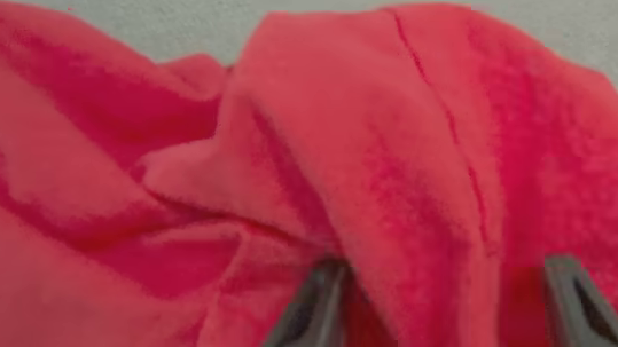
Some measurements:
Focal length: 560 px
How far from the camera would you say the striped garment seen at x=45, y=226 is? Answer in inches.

striped garment not found

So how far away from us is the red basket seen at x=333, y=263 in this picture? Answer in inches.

red basket not found

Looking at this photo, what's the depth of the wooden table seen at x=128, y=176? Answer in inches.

not in the image

